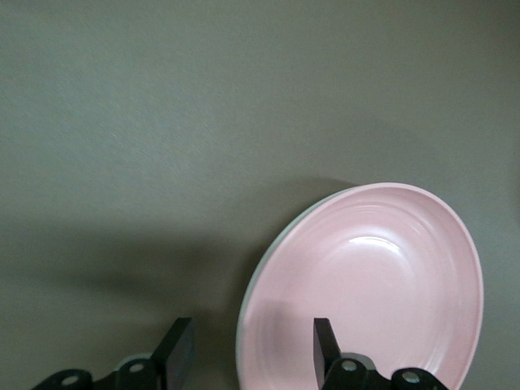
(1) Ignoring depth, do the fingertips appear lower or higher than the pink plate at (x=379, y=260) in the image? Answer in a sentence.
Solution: The fingertips are lower in the image.
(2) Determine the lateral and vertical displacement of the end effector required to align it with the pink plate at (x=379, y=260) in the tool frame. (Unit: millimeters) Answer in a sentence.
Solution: Move 88 mm to the right and 17 mm up to align with the pink plate.
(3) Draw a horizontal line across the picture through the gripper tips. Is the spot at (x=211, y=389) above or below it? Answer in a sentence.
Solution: In the picture, the spot at (x=211, y=389) is below the gripper tips.
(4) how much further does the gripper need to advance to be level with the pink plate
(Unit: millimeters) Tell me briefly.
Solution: 81 mm ahead.
